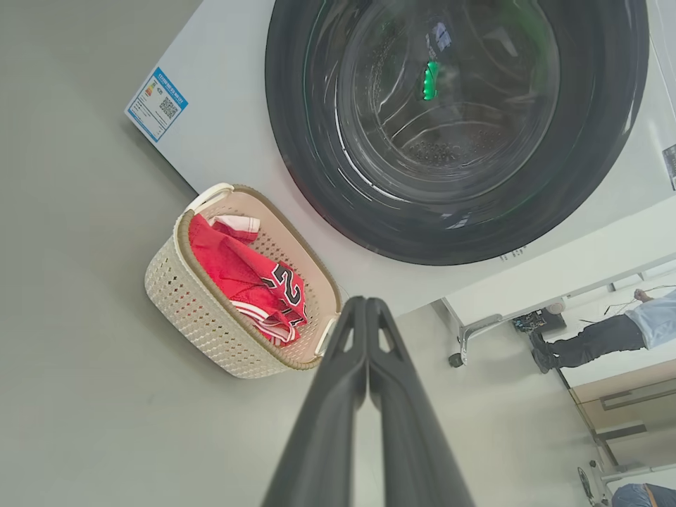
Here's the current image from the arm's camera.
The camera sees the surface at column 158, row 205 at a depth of 59 cm.
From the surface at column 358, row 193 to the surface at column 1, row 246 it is 45 cm.
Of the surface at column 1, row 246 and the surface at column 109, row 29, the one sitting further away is the surface at column 109, row 29.
